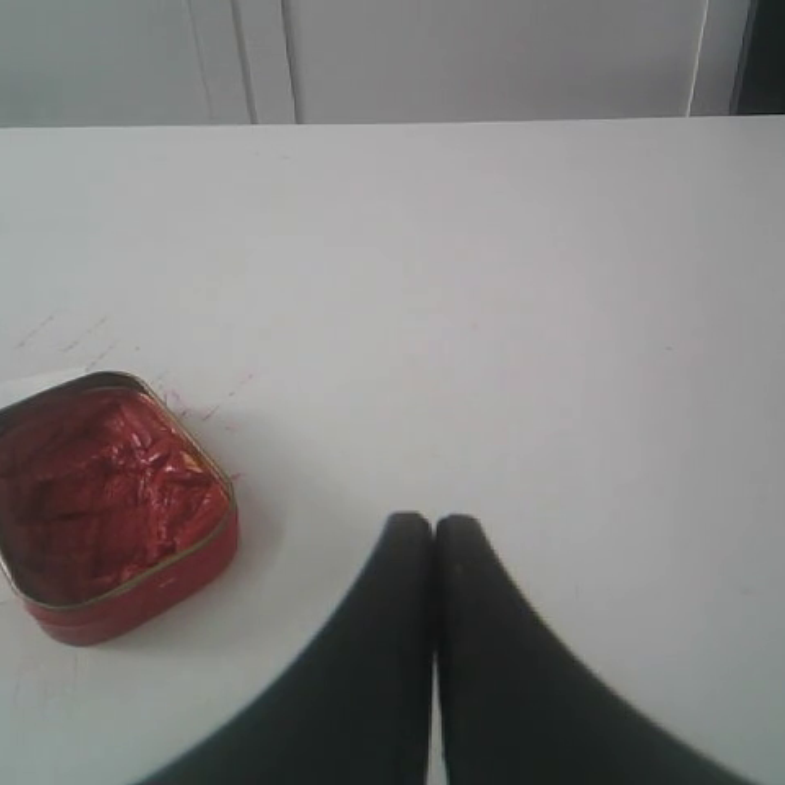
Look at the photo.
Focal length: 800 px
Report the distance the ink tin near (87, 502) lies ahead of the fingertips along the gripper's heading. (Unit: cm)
about 17.3 cm

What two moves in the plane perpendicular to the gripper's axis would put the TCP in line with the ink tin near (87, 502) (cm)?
12.9 cm left / 8.6 cm down

